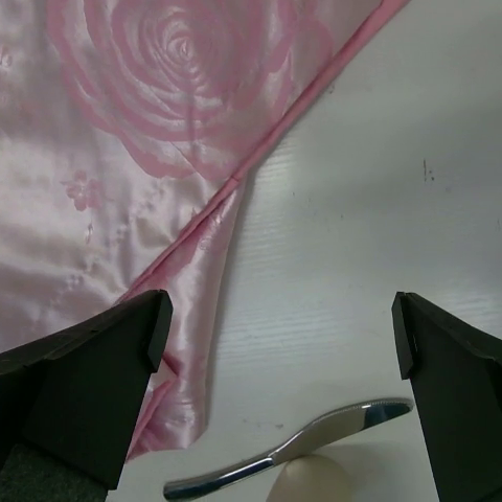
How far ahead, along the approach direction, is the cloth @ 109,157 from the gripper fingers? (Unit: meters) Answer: 0.13
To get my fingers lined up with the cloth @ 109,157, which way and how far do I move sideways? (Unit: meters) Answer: left by 0.11
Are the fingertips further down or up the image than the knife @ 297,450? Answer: Up.
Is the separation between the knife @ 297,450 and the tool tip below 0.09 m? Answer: No.
